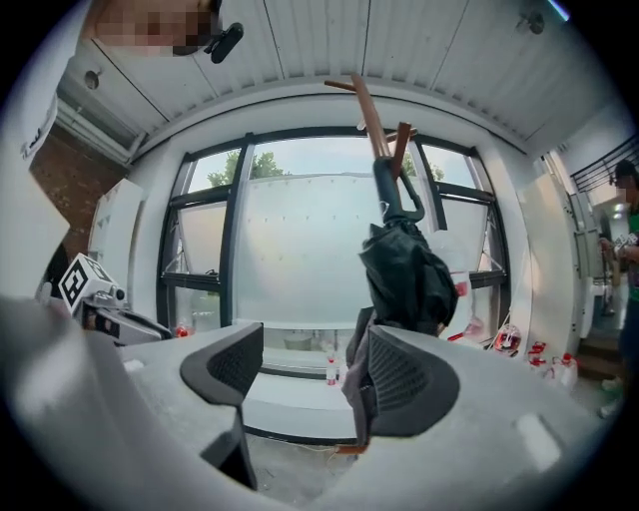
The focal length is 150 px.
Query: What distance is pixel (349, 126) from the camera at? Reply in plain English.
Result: From the lens, pixel (349, 126) is about 1227 mm away.
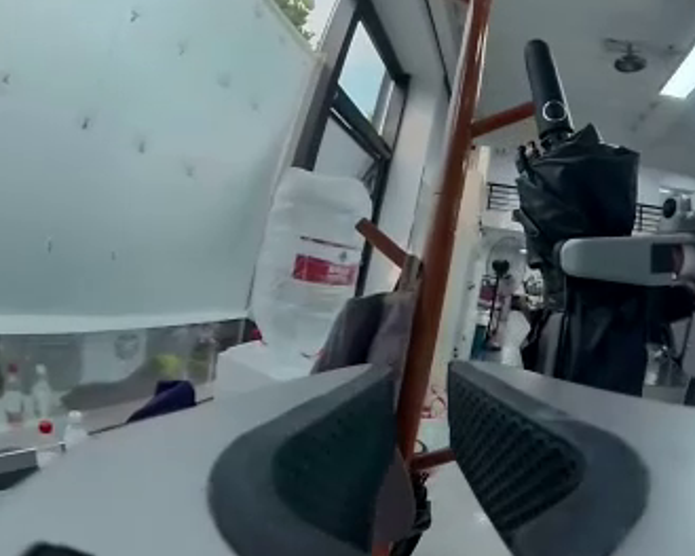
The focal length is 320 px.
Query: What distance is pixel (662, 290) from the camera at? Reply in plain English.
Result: From the lens, pixel (662, 290) is about 162 mm away.
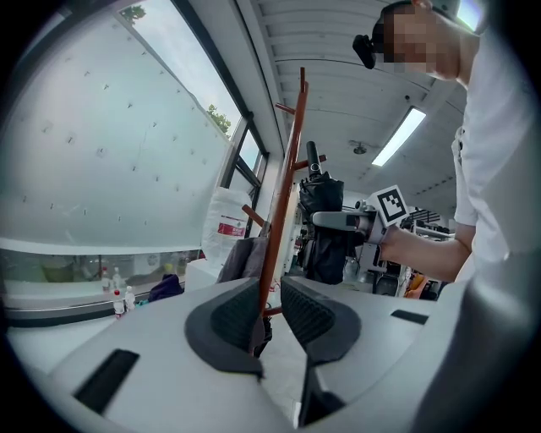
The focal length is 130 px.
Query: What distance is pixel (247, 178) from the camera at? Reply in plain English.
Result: From the lens, pixel (247, 178) is about 1909 mm away.
